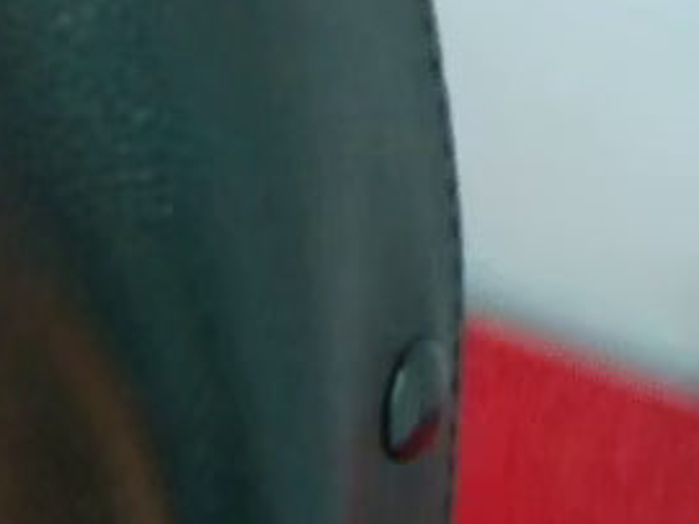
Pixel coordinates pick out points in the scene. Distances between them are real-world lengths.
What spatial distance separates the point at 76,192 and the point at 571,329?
480mm

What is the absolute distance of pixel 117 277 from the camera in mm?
87

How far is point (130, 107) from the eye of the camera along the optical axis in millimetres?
85

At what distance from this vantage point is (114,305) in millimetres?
88

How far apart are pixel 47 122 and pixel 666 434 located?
1.485ft

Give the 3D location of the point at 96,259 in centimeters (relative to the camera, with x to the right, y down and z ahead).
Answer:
(-1.4, 0.0, 8.7)

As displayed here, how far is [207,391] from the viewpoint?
90 mm

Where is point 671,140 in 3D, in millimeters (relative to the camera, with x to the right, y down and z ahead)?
(97, -36, 498)

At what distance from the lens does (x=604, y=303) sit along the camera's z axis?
545 millimetres

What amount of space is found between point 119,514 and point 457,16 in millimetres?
413

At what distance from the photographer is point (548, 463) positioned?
0.502 meters

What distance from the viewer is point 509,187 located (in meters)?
0.529

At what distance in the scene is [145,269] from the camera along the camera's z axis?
87 mm

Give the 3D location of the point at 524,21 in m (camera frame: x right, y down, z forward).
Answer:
(0.052, -0.071, 0.488)

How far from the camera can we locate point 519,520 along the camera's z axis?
0.485m
